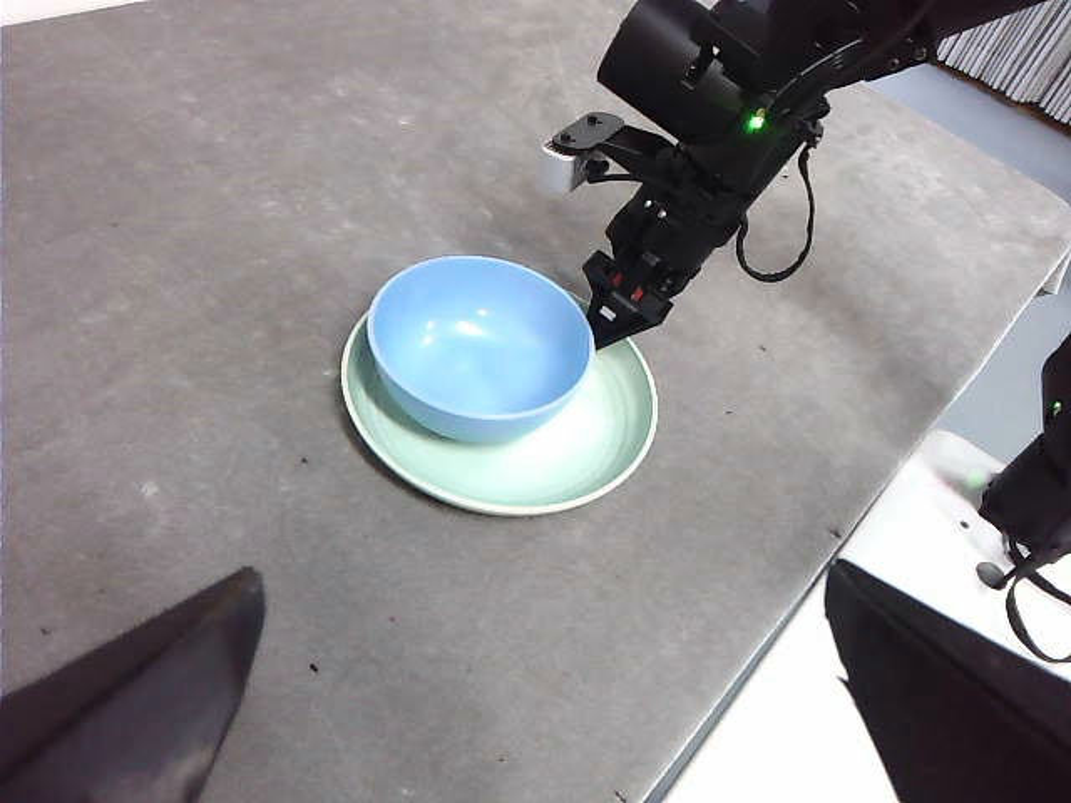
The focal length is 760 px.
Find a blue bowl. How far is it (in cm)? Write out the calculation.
Pixel: (481, 343)
Opposite edges: (375, 297), (571, 395)
Size in the image = √((571 − 375)² + (395 − 297)²) = 219 px
Physical size ≈ 13.4 cm
Depth = focal length × physical size ÷ size in the image = 760 × 13.4 ÷ 219 = 46.5 cm
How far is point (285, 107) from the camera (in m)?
0.66
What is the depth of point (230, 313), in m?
0.50
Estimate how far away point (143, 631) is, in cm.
9.9
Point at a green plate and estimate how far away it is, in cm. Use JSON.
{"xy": [593, 444], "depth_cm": 48.7}
